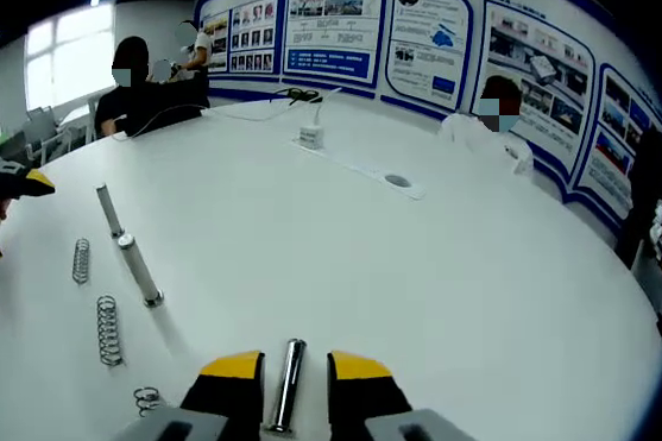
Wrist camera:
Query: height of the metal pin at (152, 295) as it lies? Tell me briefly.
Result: It's 5.7cm tall.
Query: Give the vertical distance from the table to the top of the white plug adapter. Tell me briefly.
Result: It reaches 4.1cm.
